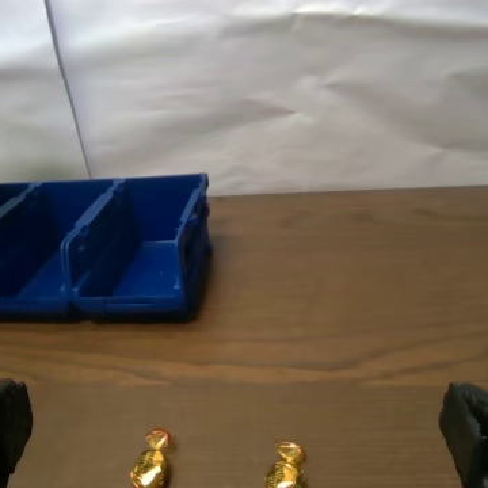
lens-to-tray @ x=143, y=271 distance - 461 mm
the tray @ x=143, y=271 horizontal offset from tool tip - Left: 107 mm
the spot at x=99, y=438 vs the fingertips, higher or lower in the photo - Lower
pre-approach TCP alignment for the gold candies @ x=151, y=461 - Left: 54 mm / down: 159 mm
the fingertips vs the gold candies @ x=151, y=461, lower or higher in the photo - Higher
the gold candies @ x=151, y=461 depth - 260 mm
